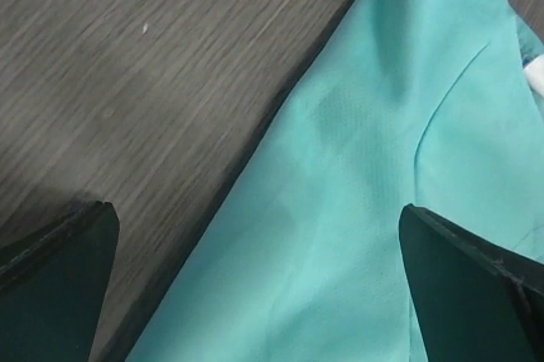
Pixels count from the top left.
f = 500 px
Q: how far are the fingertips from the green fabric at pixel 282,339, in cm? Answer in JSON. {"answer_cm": 6.1}
